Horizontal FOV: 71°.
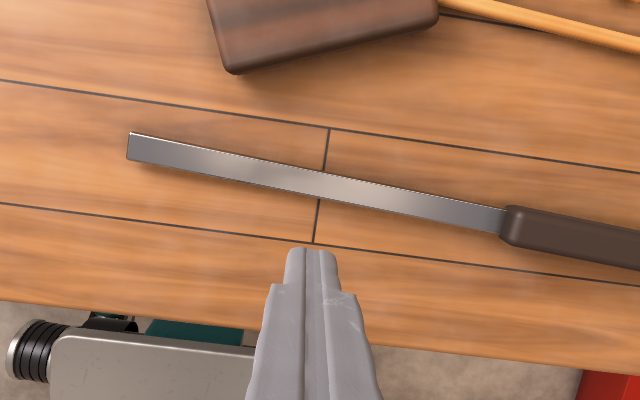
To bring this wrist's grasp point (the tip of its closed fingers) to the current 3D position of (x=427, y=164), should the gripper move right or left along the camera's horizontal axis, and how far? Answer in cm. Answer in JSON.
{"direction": "right", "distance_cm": 10.4}

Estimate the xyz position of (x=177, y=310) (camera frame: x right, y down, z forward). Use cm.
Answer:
(-13.9, 10.8, 43.8)

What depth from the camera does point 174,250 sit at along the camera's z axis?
1.395 ft

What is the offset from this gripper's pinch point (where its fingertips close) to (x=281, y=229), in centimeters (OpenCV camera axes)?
(-3.1, -0.6, 21.9)

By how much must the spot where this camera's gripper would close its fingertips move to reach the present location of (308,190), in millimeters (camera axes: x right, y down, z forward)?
(-5, -42, 197)

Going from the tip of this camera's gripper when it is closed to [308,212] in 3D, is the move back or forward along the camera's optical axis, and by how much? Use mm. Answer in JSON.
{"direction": "forward", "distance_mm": 216}

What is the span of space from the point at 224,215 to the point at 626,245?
1.194 ft

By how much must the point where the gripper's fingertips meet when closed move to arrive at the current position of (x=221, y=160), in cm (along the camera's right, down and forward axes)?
(-8.2, -6.8, 18.9)

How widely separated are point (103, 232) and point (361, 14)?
301 millimetres

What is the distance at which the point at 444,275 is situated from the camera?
43.9 centimetres

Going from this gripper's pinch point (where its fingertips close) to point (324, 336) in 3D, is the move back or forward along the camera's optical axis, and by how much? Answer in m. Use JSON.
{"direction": "back", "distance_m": 0.078}

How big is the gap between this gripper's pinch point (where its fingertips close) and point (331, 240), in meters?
0.223

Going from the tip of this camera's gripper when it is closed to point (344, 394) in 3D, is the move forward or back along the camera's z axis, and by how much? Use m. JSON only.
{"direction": "back", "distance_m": 0.104}

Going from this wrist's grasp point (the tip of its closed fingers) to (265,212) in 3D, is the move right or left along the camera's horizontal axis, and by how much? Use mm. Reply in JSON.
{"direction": "left", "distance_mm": 46}

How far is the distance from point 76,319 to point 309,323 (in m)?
1.321

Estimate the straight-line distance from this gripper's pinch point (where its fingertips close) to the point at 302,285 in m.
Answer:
0.047

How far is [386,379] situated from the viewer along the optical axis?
130.3 centimetres

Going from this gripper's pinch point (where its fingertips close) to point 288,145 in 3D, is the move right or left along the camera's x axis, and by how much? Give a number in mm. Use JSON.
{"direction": "left", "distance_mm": 24}

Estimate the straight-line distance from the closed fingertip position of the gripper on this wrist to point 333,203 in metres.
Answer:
0.218

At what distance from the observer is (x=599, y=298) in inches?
17.66
